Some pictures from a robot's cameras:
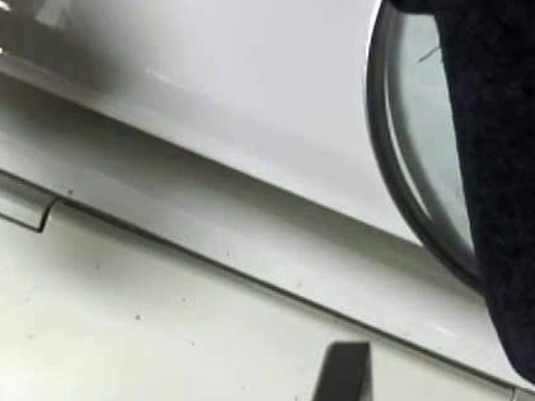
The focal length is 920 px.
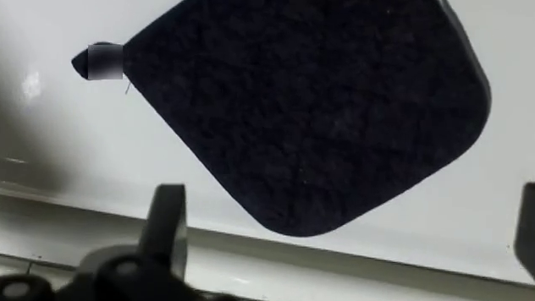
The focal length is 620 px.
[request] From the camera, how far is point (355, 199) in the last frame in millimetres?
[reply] That's 384 mm.
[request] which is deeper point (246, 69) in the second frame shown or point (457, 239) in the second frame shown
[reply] Point (457, 239) in the second frame shown, by depth.
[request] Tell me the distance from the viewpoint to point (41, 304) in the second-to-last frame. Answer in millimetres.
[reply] It's about 399 mm away.
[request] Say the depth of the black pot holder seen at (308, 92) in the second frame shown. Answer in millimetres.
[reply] Approximately 353 mm.
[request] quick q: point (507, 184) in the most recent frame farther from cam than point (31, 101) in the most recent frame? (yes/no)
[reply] yes
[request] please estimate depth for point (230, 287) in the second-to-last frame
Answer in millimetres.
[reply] Estimated at 379 mm.
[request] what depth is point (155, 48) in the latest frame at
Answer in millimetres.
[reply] The camera is 336 mm from point (155, 48) in the latest frame.
